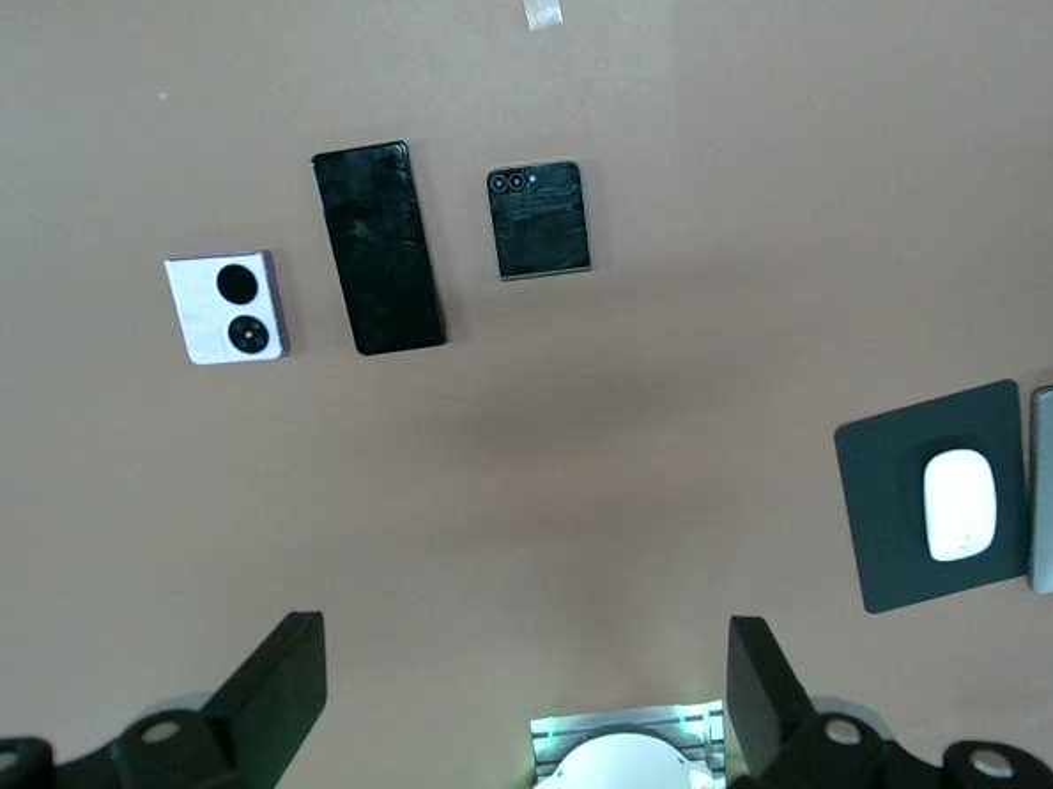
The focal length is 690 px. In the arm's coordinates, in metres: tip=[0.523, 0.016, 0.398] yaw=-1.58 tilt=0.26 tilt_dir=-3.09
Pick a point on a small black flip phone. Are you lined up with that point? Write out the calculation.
Small black flip phone: at (538, 218)
Where the gripper would land: (548, 277)
Offset right in the picture ≈ -0.005 m
Offset up in the picture ≈ 0.046 m
Picture right, in the arm's axes = (cos(yaw), sin(yaw)) = (cos(-1.58), sin(-1.58)) = (-0.009, -1.000)
Picture up, in the arm's axes = (-sin(yaw), cos(yaw)) = (1.000, -0.009)
Move = offset right × picture right + offset up × picture up = -0.005 × (-0.009, -1.000) + 0.046 × (1.000, -0.009) = (0.046, 0.005) m
Goal = tip + move = (0.523, 0.016) + (0.046, 0.005) = (0.569, 0.021) m
Length of the move = √(0.046² + 0.005²) = 0.046 m
Lined up (within 0.02 m)? 0.046 ≥ 0.02, so no
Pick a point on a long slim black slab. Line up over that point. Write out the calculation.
Long slim black slab: at (376, 248)
Where the gripper would land: (548, 277)
Offset right in the picture ≈ -0.131 m
Offset up in the picture ≈ 0.027 m
Picture right, in the arm's axes = (cos(yaw), sin(yaw)) = (cos(-1.58), sin(-1.58)) = (-0.009, -1.000)
Picture up, in the arm's axes = (-sin(yaw), cos(yaw)) = (1.000, -0.009)
Move = offset right × picture right + offset up × picture up = -0.131 × (-0.009, -1.000) + 0.027 × (1.000, -0.009) = (0.028, 0.131) m
Goal = tip + move = (0.523, 0.016) + (0.028, 0.131) = (0.551, 0.147) m
Length of the move = √(0.028² + 0.131²) = 0.134 m
Lined up before the move (within 0.02 m)? 0.134 ≥ 0.02, so no
